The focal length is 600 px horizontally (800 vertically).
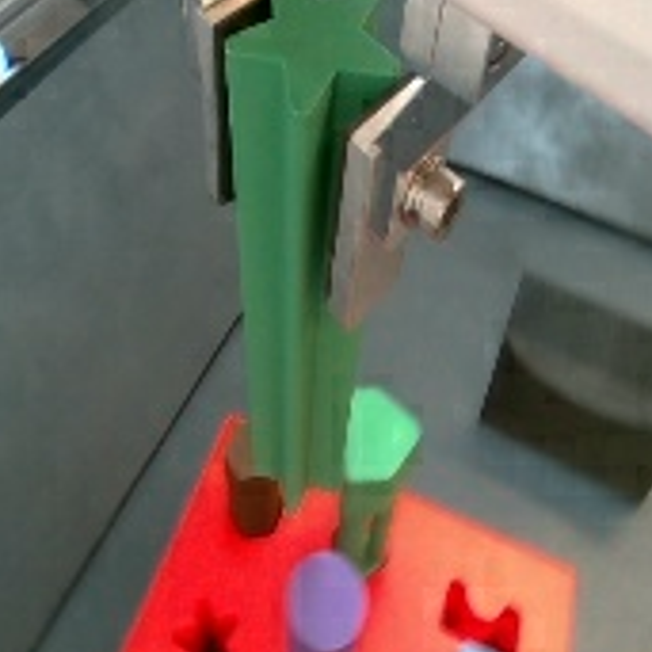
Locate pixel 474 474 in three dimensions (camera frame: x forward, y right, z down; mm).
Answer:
(459, 110, 84)

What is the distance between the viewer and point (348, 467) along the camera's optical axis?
0.919ft

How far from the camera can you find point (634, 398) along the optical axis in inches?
19.51

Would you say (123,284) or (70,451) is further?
(123,284)

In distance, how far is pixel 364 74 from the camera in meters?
0.120

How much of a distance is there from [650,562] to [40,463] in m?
0.420

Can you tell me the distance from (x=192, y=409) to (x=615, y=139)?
1.453 ft

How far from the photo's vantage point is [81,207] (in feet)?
1.399

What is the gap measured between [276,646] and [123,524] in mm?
148

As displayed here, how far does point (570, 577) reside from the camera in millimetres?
368

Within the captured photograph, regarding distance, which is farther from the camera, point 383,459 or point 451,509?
point 451,509

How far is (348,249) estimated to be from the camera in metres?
0.124

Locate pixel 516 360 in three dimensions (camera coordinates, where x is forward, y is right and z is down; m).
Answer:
(0.435, 0.132, 0.018)

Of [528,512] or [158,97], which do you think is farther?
[158,97]

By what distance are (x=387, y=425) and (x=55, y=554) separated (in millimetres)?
243

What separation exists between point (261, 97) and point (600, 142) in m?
0.564

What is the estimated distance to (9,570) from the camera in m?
0.360

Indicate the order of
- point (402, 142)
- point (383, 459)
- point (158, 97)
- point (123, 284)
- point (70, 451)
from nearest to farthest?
point (402, 142)
point (383, 459)
point (70, 451)
point (123, 284)
point (158, 97)

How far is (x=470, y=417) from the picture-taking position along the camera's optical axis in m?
0.486

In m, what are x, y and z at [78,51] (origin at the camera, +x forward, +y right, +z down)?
(0.439, -0.188, -0.157)

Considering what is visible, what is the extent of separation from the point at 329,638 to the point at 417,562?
0.453 ft

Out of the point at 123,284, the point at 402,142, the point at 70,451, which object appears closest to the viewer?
the point at 402,142

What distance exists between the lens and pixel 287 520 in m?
0.374
